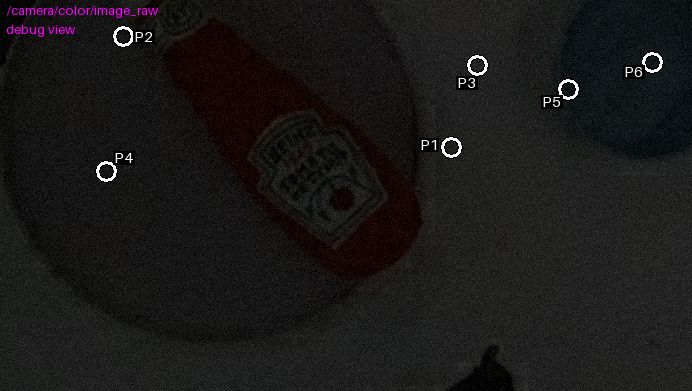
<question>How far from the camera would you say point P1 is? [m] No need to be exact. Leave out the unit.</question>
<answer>0.55</answer>
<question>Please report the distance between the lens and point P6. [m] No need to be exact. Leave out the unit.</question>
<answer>0.54</answer>
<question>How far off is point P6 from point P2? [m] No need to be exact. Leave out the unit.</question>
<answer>0.32</answer>
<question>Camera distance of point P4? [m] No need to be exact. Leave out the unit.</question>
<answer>0.57</answer>
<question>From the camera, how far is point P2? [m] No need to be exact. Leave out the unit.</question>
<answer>0.58</answer>
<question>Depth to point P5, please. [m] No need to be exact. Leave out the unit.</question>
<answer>0.54</answer>
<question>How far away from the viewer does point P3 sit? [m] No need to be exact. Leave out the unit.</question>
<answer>0.56</answer>
